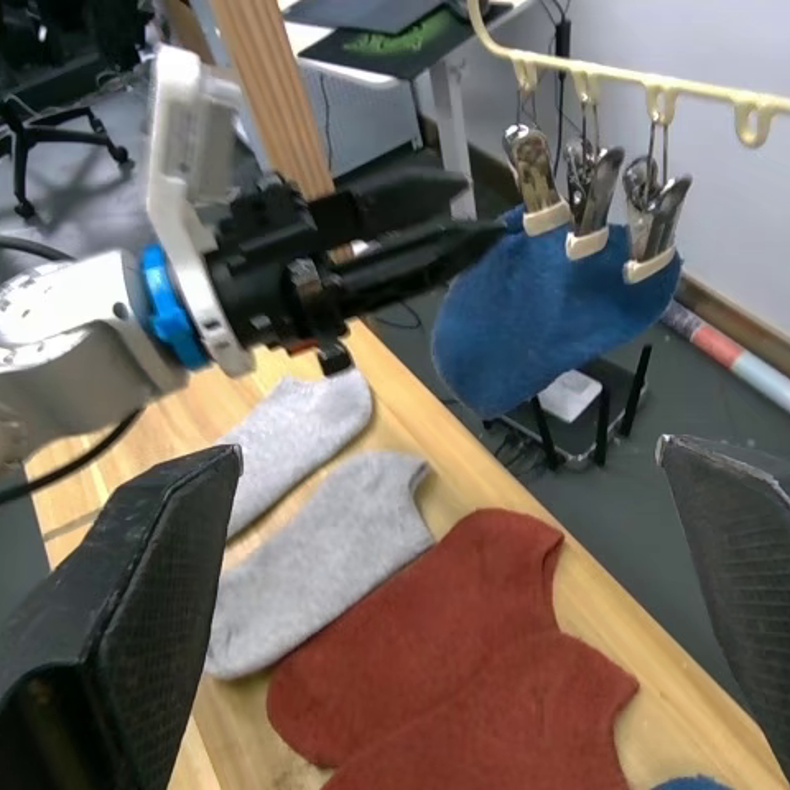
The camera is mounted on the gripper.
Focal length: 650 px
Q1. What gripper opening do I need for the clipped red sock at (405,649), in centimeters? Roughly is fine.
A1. 7 cm

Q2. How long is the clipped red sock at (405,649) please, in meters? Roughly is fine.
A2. 0.19 m

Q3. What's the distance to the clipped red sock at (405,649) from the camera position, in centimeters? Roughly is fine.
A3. 35 cm

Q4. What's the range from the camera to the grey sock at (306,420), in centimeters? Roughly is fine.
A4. 47 cm

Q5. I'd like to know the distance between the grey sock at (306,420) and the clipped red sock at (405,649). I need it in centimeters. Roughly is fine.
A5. 18 cm

